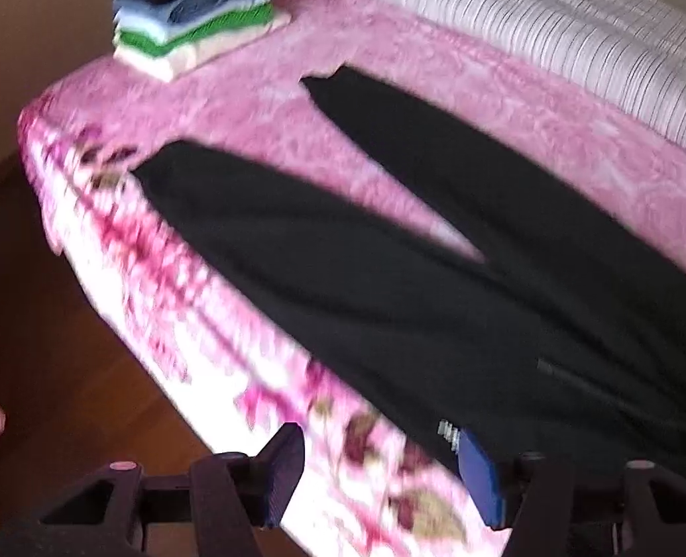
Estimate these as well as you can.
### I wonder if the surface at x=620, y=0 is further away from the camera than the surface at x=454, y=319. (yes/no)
yes

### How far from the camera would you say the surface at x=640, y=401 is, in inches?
As far as I can tell, the surface at x=640, y=401 is 17.5 inches from the camera.

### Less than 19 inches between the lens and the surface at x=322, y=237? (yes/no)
no

